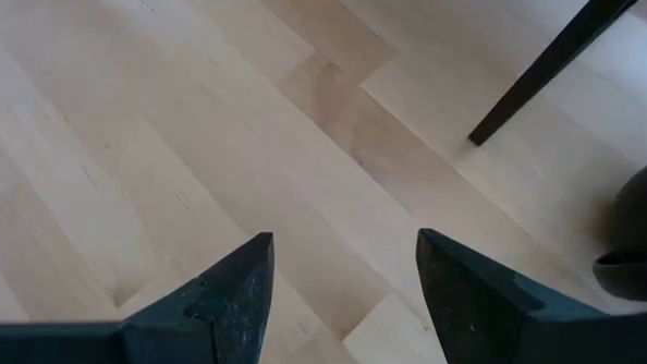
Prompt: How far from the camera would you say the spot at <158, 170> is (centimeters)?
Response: 26.0

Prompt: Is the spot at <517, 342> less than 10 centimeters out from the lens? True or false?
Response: True

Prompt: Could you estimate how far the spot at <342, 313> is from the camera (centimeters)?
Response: 22.8

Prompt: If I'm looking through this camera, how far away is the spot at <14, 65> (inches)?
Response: 11.4

